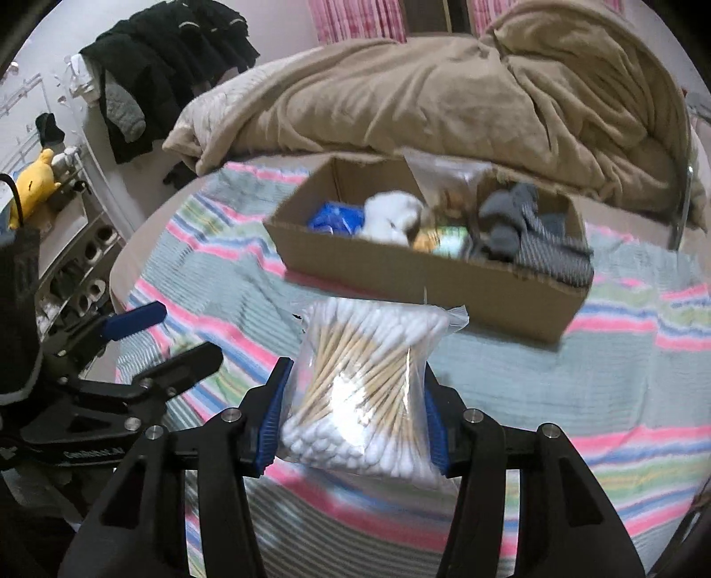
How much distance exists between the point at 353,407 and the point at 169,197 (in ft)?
6.410

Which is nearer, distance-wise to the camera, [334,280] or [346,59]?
[334,280]

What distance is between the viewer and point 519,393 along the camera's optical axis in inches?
6.06

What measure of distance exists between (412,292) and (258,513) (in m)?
0.187

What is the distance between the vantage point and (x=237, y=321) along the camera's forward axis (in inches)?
9.00

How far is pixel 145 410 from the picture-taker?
0.269 feet

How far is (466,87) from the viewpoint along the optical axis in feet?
1.098

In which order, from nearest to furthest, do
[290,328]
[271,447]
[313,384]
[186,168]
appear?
1. [271,447]
2. [313,384]
3. [290,328]
4. [186,168]

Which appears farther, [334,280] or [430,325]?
[334,280]

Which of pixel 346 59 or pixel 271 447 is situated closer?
pixel 271 447

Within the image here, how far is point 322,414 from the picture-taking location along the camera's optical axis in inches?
3.72

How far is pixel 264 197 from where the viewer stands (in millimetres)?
397

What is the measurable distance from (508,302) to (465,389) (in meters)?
0.065

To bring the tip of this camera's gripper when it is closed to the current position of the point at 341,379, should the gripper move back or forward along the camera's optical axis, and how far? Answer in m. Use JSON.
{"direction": "back", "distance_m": 0.026}

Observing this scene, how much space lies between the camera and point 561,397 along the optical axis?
142 mm

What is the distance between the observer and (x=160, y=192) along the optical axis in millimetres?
1397

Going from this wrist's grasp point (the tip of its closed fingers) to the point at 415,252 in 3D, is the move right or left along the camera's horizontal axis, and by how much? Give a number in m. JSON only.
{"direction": "right", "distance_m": 0.039}

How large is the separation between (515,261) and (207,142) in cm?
70.9

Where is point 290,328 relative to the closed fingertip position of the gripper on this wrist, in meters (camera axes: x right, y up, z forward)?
(-0.052, 0.006, 0.094)

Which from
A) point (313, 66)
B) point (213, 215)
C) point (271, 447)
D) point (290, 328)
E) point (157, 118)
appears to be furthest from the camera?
point (157, 118)

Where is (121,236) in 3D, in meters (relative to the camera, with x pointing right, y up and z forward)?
(-1.191, 0.285, 1.028)

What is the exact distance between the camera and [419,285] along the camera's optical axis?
0.192 meters

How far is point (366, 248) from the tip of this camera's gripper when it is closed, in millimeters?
86

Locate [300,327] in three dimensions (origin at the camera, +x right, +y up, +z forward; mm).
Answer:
(-42, -30, 221)

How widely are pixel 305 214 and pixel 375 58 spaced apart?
55.1 cm

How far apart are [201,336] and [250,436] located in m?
0.190

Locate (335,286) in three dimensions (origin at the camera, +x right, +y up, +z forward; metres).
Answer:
(-0.015, 0.004, 0.246)
